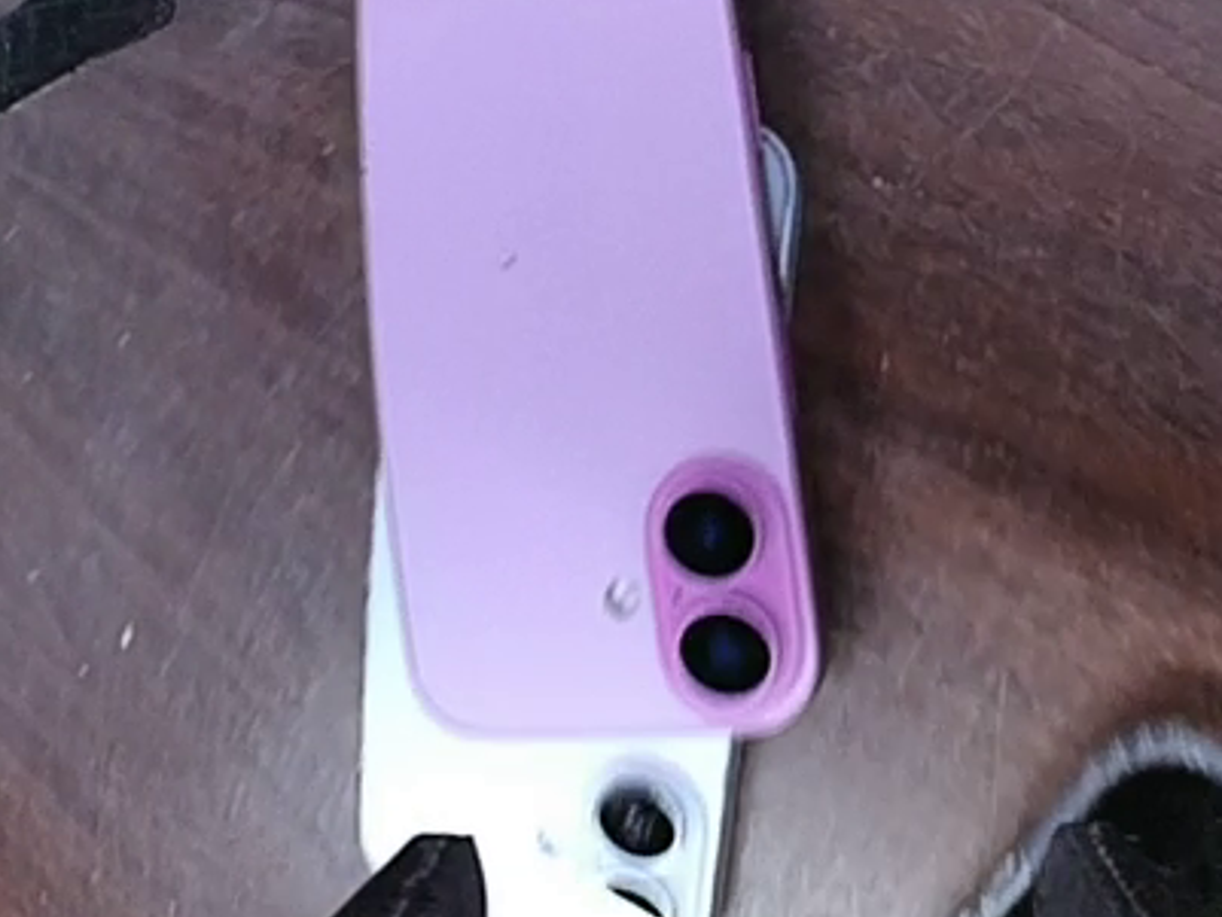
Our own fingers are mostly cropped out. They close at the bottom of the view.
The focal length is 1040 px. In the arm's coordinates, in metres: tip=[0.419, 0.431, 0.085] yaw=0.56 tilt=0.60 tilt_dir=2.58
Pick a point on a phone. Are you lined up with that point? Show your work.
Phone: pixel (577, 315)
Where the gripper would land if lowered straight down: (880, 731)
Gap right in the image ≈ -0.042 m
Gap up in the image ≈ 0.067 m
Image right, in the arm's axes = (cos(yaw), sin(yaw)) = (cos(0.56), sin(0.56)) = (0.847, 0.531)
Image up, in the arm's axes = (-sin(yaw), cos(yaw)) = (-0.531, 0.847)
Move = gap right · image right + gap up · image up = -0.042 · (0.847, 0.531) + 0.067 · (-0.531, 0.847) = (-0.071, 0.034) m
Target = tip + move = (0.419, 0.431) + (-0.071, 0.034) = (0.348, 0.465) m
Distance to move = √((-0.071)² + 0.034²) = 0.079 m
Lined up (within 0.02 m)? 0.079 ≥ 0.02, so no
